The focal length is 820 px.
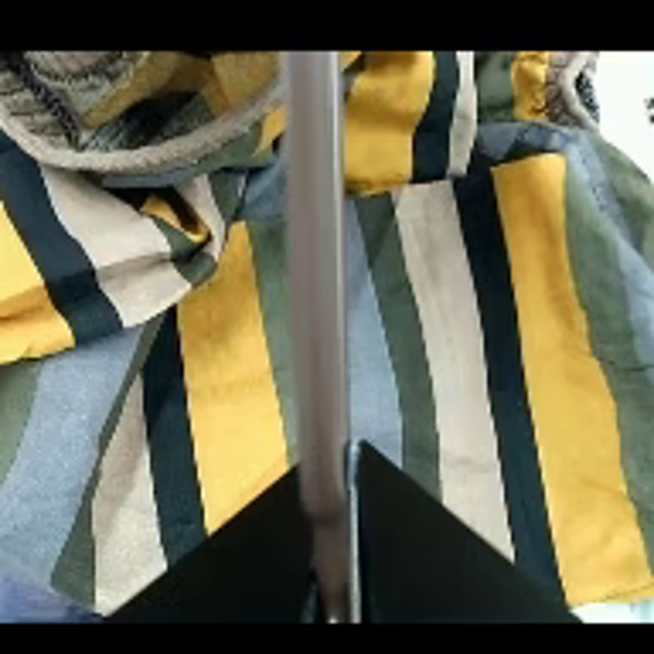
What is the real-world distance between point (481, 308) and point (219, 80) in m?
0.12

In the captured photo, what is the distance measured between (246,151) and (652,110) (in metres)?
0.18

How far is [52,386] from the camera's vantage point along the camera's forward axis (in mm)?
222

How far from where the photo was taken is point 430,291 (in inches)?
11.47

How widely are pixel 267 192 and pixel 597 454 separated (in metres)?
0.14

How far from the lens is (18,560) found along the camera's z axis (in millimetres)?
220

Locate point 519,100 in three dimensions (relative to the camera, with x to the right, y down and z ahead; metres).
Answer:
(0.077, -0.091, 0.331)

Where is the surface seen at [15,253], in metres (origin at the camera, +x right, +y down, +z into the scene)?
(-0.081, -0.019, 0.212)

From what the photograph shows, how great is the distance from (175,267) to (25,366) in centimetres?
4.9

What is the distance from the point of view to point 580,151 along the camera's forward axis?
306 millimetres

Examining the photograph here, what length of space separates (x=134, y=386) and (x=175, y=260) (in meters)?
0.05

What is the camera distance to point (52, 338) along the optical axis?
216mm

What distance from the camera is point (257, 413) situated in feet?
0.89

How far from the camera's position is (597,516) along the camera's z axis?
27.6cm

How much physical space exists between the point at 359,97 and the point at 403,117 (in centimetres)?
1.9

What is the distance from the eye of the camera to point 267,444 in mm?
270

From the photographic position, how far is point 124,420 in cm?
25.7

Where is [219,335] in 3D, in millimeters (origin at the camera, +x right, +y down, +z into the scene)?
(-36, 3, 276)
